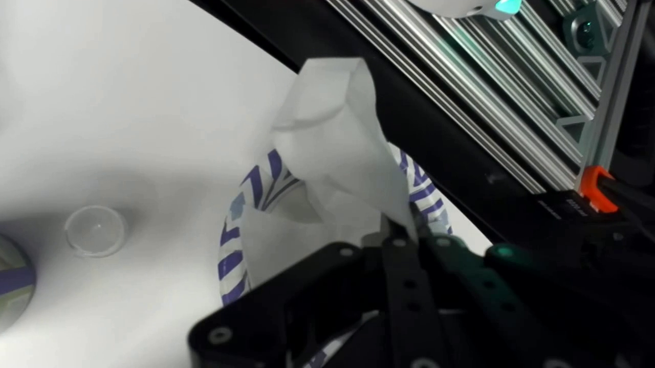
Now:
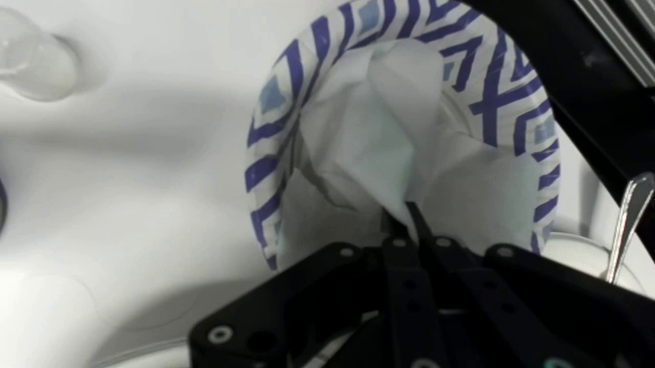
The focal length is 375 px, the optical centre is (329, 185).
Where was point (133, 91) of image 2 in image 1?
[168, 241]
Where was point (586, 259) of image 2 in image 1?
hidden
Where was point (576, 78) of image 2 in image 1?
[484, 193]
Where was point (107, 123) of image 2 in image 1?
[148, 268]
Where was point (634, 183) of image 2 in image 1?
hidden
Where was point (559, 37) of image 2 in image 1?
[468, 165]
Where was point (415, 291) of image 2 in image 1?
on the gripper
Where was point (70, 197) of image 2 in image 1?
[119, 331]
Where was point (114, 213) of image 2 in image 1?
[152, 340]
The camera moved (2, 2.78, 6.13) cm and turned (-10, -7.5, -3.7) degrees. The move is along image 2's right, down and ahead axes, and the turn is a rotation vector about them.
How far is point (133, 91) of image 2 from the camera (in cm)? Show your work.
Same point in image 1: (168, 241)
Lens distortion: small
Without the rotation = (168, 241) rotated by (10, 7.5, 3.7) degrees = (223, 166)
Shift in x = 223 − 133 = 90 px
Pixels from centre = 223 − 329 = -106 px
Depth = (focal length × move right − pixels from centre × move ahead) ÷ shift = (375 × 2 − (-106) × 6.13) ÷ 90 = (750 − (-649.78)) ÷ 90 = 1399.78 ÷ 90 = 15.6 cm
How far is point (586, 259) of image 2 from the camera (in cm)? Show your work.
Same point in image 1: hidden, so can't triangulate
Depth by eye ≈ 21.6 cm
